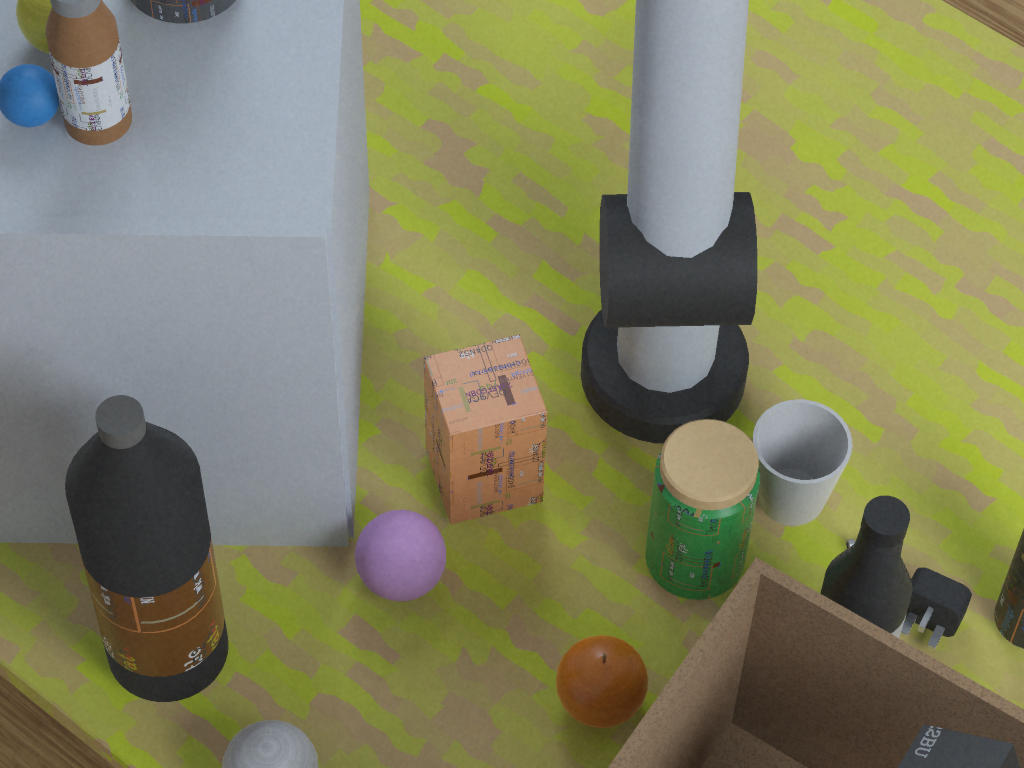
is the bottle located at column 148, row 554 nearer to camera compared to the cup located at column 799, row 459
Yes
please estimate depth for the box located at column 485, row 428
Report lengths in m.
1.81m
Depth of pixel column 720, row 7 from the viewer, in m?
1.67m
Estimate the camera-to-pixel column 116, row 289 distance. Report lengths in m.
1.62m
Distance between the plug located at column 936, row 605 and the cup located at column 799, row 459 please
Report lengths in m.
0.16m
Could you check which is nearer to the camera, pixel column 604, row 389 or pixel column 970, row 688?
Pixel column 970, row 688
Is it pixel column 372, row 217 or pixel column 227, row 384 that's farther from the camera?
Pixel column 372, row 217
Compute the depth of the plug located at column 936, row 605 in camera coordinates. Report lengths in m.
1.83m
